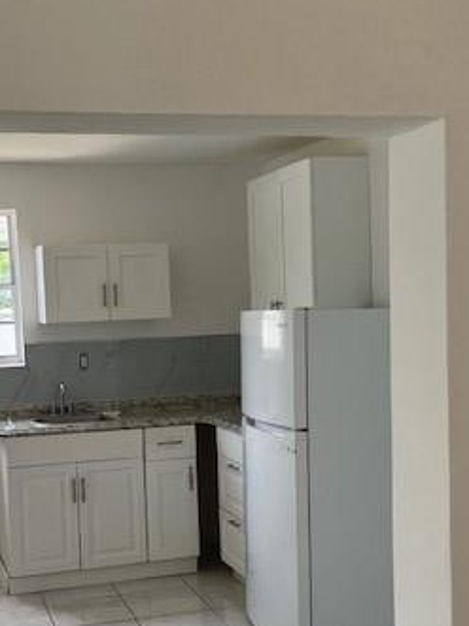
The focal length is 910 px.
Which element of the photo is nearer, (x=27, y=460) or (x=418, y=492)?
(x=418, y=492)

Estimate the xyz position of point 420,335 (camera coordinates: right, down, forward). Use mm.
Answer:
(477, 60, 2380)

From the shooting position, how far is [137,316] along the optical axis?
5355 mm

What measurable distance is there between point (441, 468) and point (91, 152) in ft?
10.5

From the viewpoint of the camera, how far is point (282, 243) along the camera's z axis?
4.39m

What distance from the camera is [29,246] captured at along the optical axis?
5.34 m

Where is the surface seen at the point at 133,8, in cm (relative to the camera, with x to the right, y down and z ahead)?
(-22, -66, 199)

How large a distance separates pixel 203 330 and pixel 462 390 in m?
3.52

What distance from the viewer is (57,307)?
516 cm

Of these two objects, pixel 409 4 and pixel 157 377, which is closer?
pixel 409 4

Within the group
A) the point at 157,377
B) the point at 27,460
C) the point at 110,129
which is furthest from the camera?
the point at 157,377

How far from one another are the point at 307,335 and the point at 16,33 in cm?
208

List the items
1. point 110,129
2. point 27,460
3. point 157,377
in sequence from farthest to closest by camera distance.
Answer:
point 157,377, point 27,460, point 110,129

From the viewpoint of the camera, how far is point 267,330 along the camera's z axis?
3.92m

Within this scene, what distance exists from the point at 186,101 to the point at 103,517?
3.28 metres

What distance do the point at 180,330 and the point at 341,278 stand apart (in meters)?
1.75

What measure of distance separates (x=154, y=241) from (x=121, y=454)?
4.67ft

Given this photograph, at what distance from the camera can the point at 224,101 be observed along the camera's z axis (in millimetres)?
2065

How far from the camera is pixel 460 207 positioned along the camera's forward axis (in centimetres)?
227

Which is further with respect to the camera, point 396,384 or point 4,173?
point 4,173

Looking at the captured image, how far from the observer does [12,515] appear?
4.65 m

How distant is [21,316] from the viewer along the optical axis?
210 inches

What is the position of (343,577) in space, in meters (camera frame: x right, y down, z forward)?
(0.45, 1.11, 3.81)
